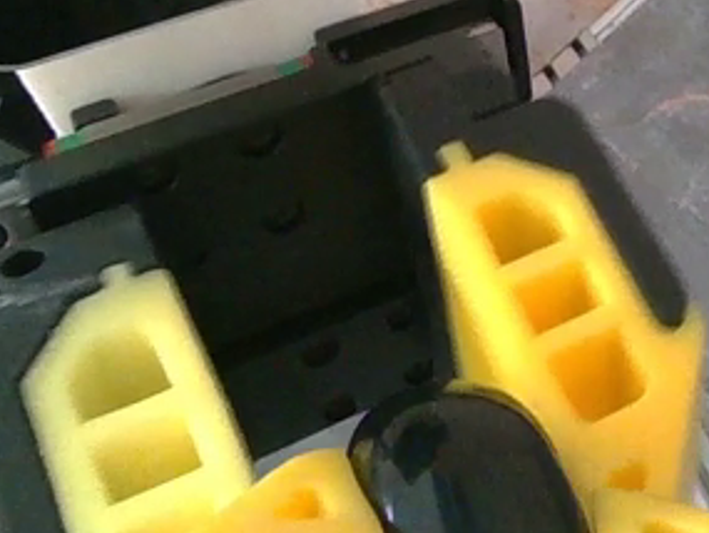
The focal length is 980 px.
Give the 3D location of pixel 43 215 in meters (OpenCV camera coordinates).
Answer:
(-0.042, -0.007, 0.142)

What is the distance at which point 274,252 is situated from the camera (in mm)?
159

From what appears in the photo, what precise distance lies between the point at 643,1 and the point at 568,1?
102 millimetres

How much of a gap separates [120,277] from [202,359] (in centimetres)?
1.7

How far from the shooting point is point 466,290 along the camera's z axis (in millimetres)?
125

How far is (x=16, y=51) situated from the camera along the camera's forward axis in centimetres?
12.4

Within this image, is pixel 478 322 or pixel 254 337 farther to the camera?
pixel 254 337

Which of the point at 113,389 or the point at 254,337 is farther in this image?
the point at 254,337

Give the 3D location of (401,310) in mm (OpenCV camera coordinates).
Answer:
(9, 7, 173)

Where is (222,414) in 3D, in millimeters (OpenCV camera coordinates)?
(-15, 17, 119)

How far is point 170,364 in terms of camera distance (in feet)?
0.399

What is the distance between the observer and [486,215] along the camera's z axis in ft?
0.425

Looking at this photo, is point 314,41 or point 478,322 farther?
point 314,41

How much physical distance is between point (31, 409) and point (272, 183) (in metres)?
0.048

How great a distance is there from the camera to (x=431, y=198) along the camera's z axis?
0.131m

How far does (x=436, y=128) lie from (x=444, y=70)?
0.014m

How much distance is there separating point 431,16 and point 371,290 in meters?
0.048

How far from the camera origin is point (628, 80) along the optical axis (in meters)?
0.636

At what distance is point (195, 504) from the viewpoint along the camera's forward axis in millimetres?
113

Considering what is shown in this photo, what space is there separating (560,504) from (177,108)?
0.093 meters

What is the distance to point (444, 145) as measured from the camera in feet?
0.450
